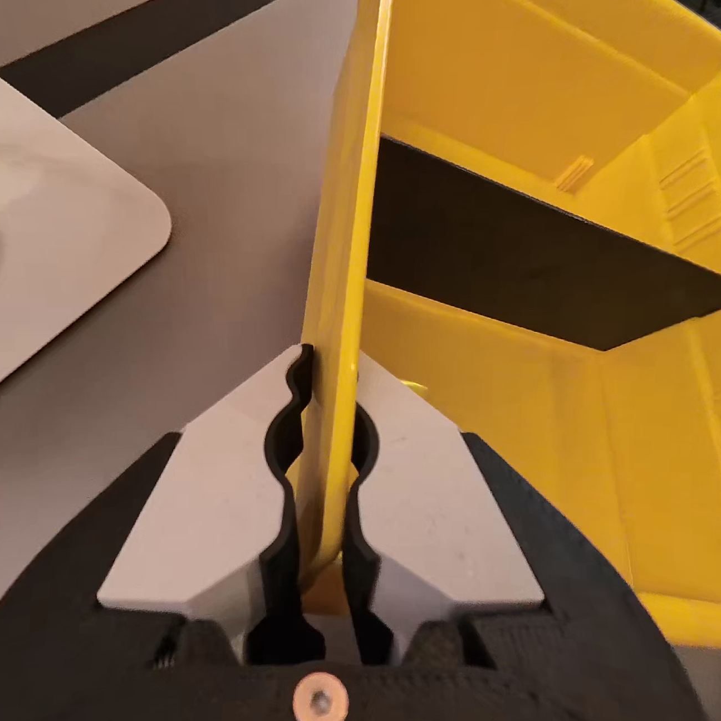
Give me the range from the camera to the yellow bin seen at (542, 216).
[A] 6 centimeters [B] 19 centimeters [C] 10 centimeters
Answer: B
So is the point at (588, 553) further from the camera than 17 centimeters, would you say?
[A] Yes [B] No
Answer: B
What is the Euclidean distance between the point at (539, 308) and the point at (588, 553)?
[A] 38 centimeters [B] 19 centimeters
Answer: B
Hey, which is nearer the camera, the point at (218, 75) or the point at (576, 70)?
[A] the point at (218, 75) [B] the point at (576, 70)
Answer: B
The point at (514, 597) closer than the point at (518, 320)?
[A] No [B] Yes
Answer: B
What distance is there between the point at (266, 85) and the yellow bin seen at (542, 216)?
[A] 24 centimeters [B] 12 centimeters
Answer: A
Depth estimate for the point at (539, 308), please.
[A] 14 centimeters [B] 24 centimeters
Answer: B
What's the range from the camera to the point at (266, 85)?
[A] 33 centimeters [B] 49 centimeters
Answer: A
